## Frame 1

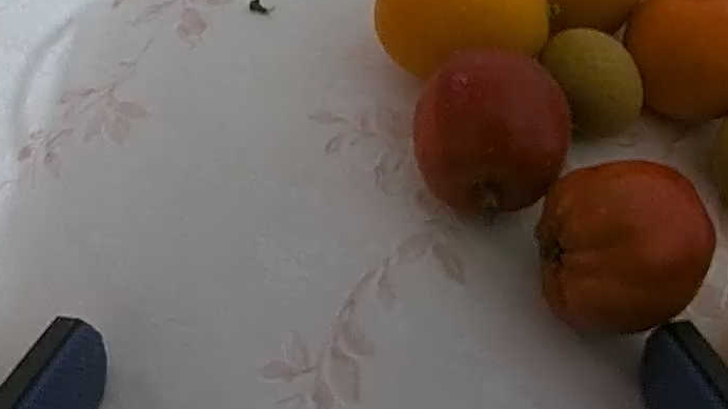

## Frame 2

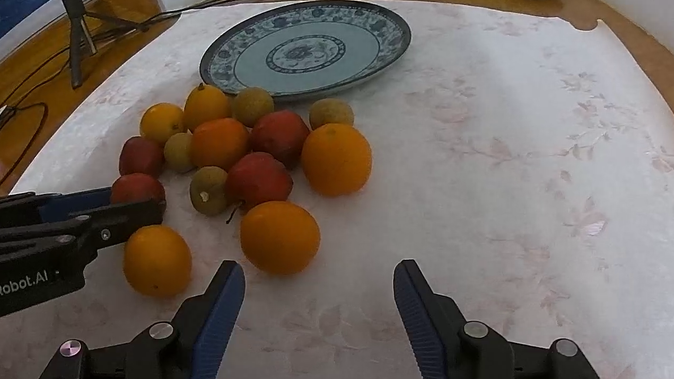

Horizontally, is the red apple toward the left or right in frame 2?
left
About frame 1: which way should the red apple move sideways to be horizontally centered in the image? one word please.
left
